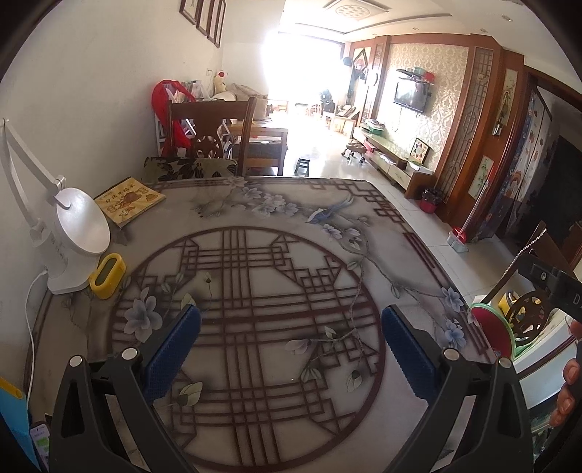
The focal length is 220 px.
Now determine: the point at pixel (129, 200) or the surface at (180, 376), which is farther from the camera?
the point at pixel (129, 200)

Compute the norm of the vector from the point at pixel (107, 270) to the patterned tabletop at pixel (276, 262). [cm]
31.2 cm

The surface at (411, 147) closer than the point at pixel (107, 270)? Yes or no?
no

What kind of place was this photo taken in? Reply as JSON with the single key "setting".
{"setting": "a room inside a home"}

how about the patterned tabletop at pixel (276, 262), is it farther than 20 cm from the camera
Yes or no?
yes

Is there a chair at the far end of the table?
Yes, there is.

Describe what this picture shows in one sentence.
Two black gripper fingers reach over a large, mostly clear table with a floral and plaid pattern, with a wooden chair at its far end and a bright room beyond.

